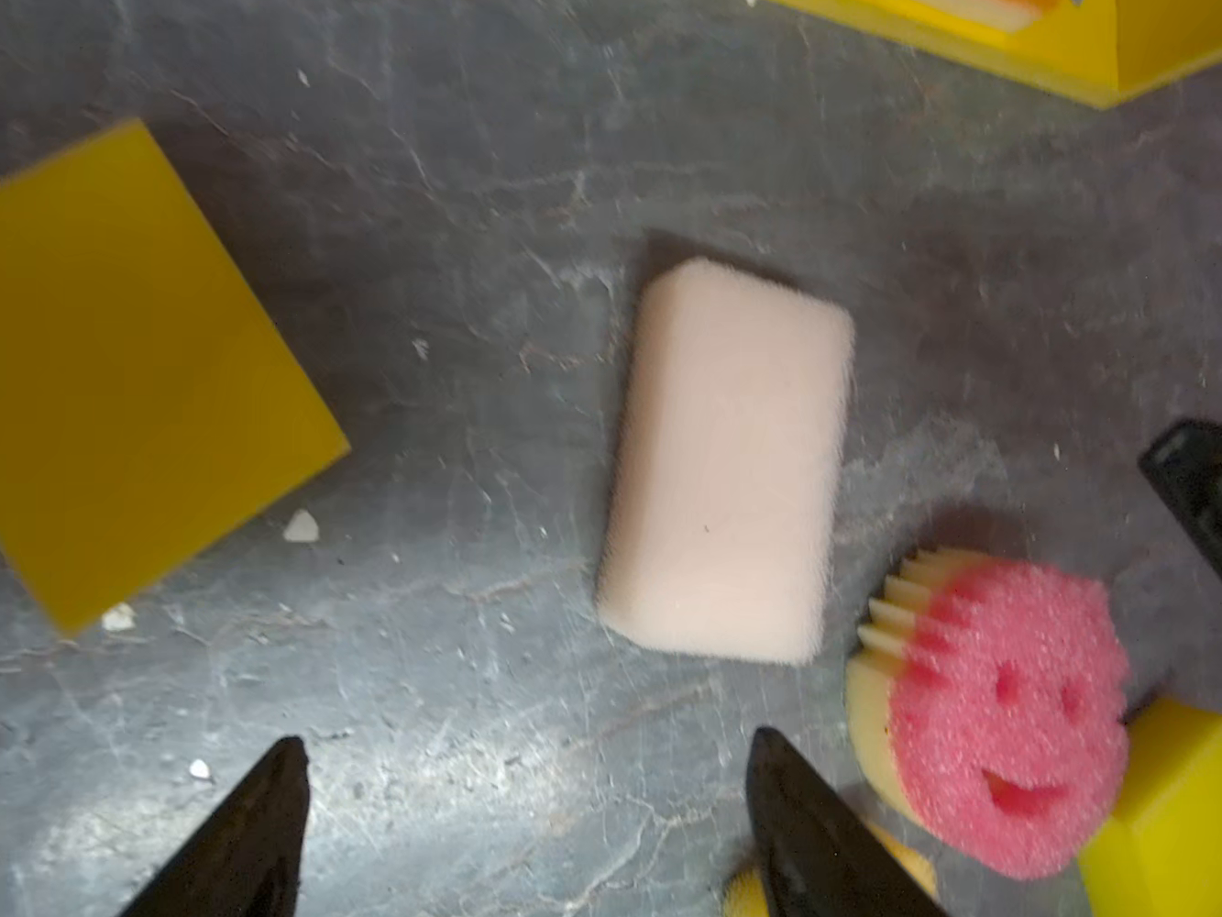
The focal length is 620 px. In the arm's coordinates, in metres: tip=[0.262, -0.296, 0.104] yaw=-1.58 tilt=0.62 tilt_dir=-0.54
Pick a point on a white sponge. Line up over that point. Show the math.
White sponge: at (721, 522)
Where the gripper would land: (412, 616)
Error right in the image ≈ 0.090 m
Error up in the image ≈ 0.025 m
Image right, in the arm's axes = (cos(yaw), sin(yaw)) = (cos(-1.58), sin(-1.58)) = (-0.009, -1.000)
Image up, in the arm's axes = (-sin(yaw), cos(yaw)) = (1.000, -0.009)
Move = error right × image right + error up × image up = 0.090 × (-0.009, -1.000) + 0.025 × (1.000, -0.009) = (0.024, -0.090) m
New position = tip + move = (0.262, -0.296) + (0.024, -0.090) = (0.286, -0.386) m
Length of the move = √(0.024² + (-0.090)²) = 0.093 m
Lined up already (within 0.02 m)? 0.093 ≥ 0.02, so no
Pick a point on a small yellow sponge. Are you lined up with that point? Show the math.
Small yellow sponge: at (1172, 862)
Where the gripper would land: (412, 616)
Error right in the image ≈ 0.311 m
Error up in the image ≈ -0.115 m
Image right, in the arm's axes = (cos(yaw), sin(yaw)) = (cos(-1.58), sin(-1.58)) = (-0.009, -1.000)
Image up, in the arm's axes = (-sin(yaw), cos(yaw)) = (1.000, -0.009)
Move = error right × image right + error up × image up = 0.311 × (-0.009, -1.000) + (-0.115) × (1.000, -0.009) = (-0.118, -0.310) m
New position = tip + move = (0.262, -0.296) + (-0.118, -0.310) = (0.144, -0.606) m
Length of the move = √((-0.118)² + (-0.310)²) = 0.332 m
Lined up (within 0.02 m)? 0.332 ≥ 0.02, so no
